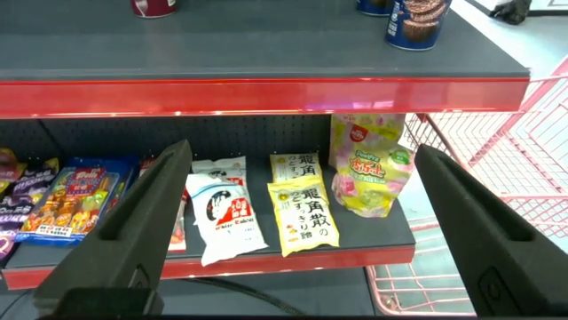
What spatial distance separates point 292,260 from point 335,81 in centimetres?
35.4

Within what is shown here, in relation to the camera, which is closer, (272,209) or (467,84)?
(467,84)

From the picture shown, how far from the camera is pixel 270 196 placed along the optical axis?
23.77 inches

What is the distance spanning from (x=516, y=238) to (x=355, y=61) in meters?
0.25

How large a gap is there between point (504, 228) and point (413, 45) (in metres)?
0.29

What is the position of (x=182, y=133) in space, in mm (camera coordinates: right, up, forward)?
(-221, 66, 632)

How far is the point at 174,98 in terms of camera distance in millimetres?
284

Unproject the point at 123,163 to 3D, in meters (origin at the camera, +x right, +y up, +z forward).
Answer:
(-0.352, 0.003, 0.638)

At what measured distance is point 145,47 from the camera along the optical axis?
322 mm

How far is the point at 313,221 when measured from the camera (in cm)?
55.3

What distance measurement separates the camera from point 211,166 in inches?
25.08

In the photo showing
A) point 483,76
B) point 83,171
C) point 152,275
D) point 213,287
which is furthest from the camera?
point 213,287

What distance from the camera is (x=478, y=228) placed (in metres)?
0.09

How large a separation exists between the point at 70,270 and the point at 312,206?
51.9 centimetres

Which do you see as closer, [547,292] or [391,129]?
[547,292]

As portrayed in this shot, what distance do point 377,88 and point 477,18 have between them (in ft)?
10.19

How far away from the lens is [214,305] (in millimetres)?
751

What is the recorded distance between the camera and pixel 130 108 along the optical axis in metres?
0.29

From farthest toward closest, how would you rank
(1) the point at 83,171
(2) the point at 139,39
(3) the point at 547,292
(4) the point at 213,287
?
(4) the point at 213,287 > (1) the point at 83,171 > (2) the point at 139,39 > (3) the point at 547,292

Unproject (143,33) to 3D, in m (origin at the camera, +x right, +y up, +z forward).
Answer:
(-0.171, 0.159, 0.351)

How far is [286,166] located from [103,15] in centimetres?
41.3

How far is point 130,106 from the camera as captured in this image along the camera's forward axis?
285 mm

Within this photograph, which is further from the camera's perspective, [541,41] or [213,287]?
[541,41]
